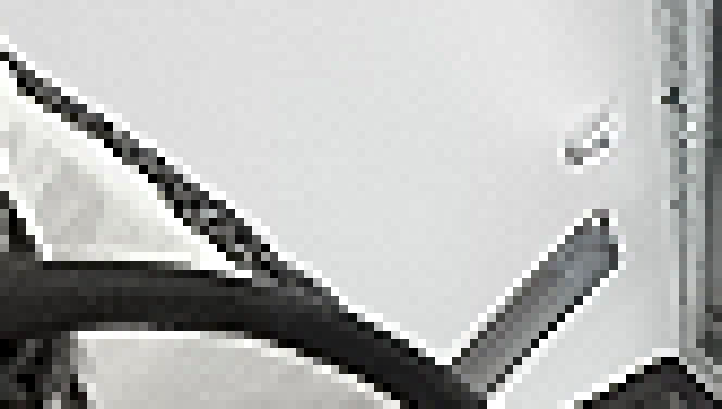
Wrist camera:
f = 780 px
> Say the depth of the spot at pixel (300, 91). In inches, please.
~33.9 inches
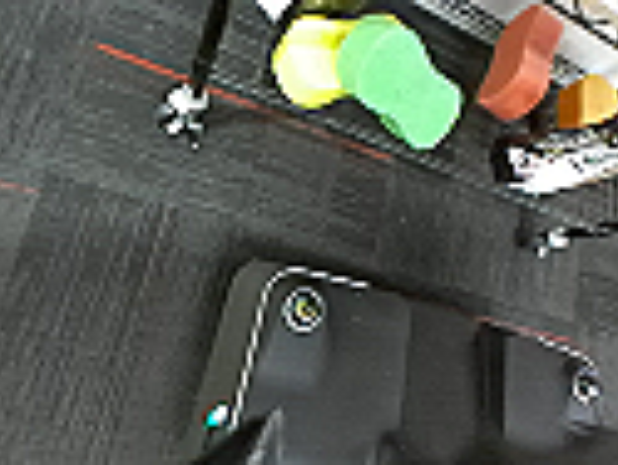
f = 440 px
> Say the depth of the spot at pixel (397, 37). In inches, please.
~22.8 inches
